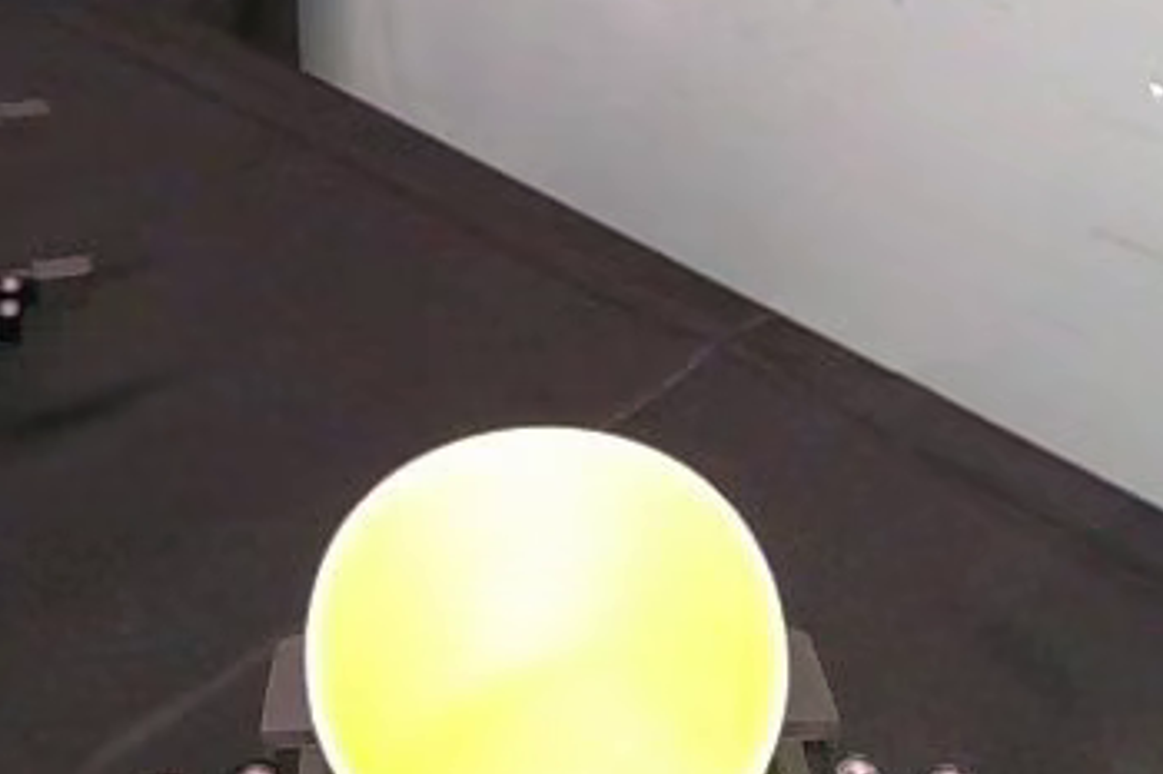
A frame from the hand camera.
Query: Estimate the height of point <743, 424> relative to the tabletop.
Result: 0.0 cm
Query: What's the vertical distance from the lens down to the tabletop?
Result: 32.0 cm
